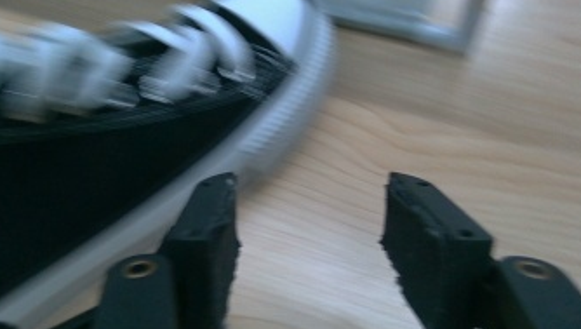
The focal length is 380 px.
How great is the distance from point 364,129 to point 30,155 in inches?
5.69

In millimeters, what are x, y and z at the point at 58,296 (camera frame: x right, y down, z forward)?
(-86, 49, 135)

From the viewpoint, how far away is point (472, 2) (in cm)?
25.2

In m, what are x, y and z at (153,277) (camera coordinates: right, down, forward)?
(-0.023, 0.019, 0.063)

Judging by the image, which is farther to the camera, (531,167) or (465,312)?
(531,167)

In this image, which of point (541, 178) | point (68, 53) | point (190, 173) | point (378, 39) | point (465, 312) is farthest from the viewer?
point (378, 39)

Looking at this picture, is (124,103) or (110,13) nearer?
(124,103)

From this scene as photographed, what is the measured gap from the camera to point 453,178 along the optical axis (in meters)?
0.177

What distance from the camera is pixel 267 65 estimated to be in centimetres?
16.6

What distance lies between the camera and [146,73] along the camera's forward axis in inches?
5.64

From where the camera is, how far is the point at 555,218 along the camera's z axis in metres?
0.164

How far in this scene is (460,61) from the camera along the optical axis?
8.80 inches

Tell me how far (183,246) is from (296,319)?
88 millimetres

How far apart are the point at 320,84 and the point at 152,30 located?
0.080 m

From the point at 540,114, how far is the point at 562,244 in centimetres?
7.4

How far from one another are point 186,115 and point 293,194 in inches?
2.33

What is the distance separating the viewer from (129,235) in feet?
0.458

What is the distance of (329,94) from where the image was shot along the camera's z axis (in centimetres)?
21.1

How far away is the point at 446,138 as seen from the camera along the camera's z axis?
191 millimetres

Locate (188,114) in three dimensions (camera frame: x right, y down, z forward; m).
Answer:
(-0.040, -0.020, 0.148)

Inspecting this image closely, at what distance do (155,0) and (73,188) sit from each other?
0.631ft

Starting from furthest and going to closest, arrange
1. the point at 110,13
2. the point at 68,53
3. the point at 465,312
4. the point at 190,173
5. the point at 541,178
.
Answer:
the point at 110,13
the point at 541,178
the point at 190,173
the point at 68,53
the point at 465,312

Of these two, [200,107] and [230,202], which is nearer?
[230,202]
